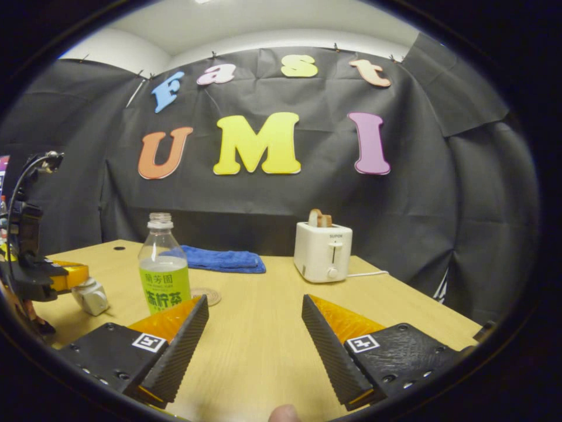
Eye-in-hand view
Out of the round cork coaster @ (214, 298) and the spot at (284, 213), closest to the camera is the round cork coaster @ (214, 298).
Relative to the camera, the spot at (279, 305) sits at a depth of 34 cm.
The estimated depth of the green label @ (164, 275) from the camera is 16 cm.
